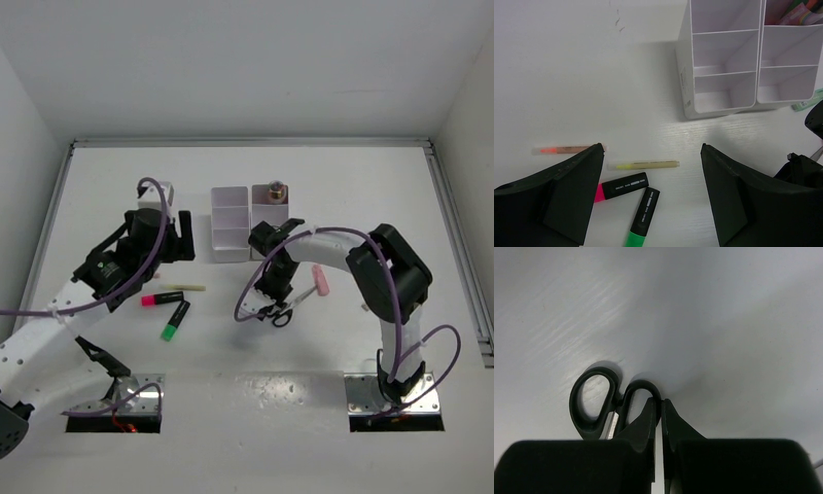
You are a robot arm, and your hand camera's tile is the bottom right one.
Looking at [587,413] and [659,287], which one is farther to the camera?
[587,413]

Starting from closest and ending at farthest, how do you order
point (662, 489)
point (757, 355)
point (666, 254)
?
point (666, 254), point (757, 355), point (662, 489)

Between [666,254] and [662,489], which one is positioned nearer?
[666,254]

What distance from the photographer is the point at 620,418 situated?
0.147 meters

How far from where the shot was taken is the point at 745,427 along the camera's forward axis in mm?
160

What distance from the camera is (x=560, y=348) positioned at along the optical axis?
13.8 cm

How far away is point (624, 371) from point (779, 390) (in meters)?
0.115

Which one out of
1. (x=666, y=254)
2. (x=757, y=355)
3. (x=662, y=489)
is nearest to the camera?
(x=666, y=254)

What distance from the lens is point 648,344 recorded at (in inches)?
5.48

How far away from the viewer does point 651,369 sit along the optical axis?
0.144 metres

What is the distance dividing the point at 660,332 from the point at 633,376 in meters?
0.036

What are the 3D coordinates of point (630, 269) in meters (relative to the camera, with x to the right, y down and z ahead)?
(-0.017, -0.061, 0.125)

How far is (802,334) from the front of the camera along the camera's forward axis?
141mm

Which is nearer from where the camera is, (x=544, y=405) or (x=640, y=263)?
(x=640, y=263)

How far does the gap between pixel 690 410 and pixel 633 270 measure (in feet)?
0.337

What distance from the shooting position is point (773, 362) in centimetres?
14.6

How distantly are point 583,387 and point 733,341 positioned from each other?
10.8cm

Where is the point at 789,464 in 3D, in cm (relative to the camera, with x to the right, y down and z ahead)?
(2.0, 1.4, 3.1)

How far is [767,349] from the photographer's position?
0.143 m

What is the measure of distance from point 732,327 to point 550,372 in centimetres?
12.6

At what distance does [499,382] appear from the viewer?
143 millimetres

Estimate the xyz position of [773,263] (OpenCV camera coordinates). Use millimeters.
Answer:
(71, -67, 127)

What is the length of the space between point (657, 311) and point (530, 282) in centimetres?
7.8
